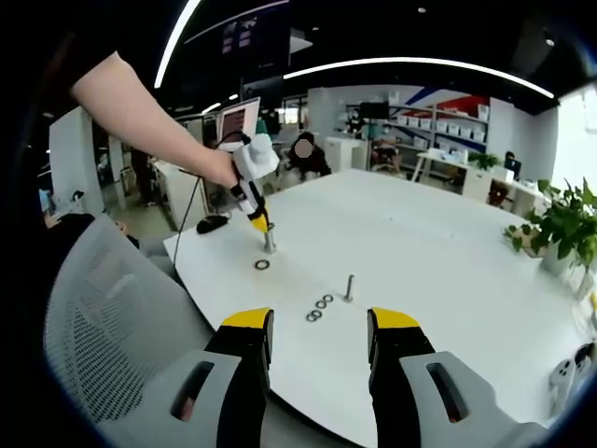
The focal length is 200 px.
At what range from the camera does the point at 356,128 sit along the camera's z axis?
436.5 cm

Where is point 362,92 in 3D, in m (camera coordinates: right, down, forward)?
(1.417, -3.781, 4.672)

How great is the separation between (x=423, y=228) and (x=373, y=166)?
406.6 centimetres

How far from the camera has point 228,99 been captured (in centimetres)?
406.0

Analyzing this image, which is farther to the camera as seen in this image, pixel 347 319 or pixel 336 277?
pixel 336 277

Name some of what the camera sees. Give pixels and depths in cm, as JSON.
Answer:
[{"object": "white counter", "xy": [448, 280], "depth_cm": 36.0}]

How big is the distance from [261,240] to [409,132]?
5.24m

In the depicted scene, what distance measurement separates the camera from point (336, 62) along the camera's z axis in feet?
11.11

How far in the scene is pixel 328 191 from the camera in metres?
0.87

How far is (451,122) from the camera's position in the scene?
11.453ft

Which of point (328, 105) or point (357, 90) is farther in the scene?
point (328, 105)

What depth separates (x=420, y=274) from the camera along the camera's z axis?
0.39 m

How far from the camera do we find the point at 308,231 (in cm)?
56.5

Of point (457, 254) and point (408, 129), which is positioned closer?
point (457, 254)

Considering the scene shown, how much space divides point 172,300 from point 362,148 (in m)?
4.07

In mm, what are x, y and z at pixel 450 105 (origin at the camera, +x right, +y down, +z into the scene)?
(3464, -3015, 3421)

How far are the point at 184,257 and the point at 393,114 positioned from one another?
558.9cm

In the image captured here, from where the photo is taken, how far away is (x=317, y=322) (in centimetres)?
29.8
